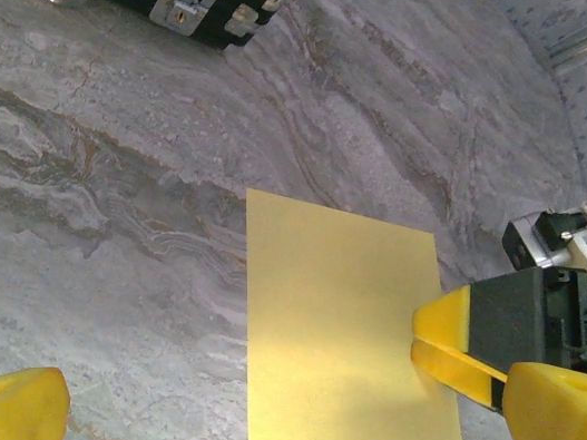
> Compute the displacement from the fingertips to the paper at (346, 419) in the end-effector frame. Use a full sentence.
Expressed in the hand's own frame, the displacement to the paper at (346, 419) is 42 mm to the right, 160 mm down and 129 mm forward.
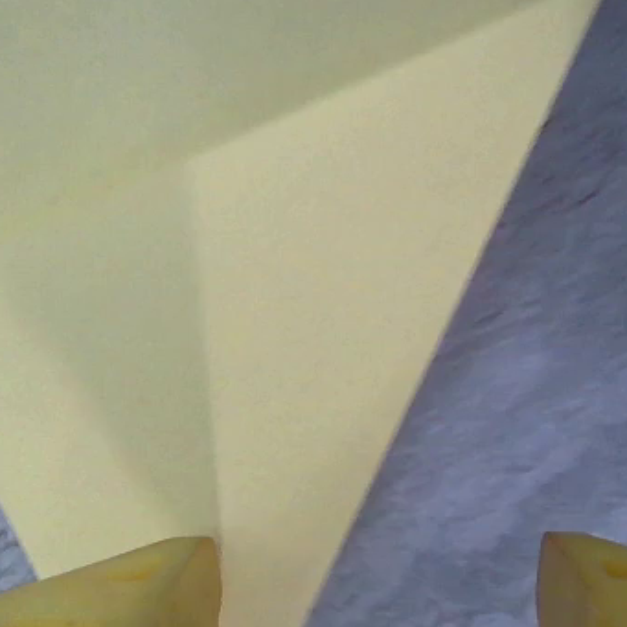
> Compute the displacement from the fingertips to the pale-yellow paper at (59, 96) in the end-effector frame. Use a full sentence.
Expressed in the hand's own frame, the displacement to the pale-yellow paper at (59, 96) is 48 mm to the left, 53 mm up and 42 mm forward.
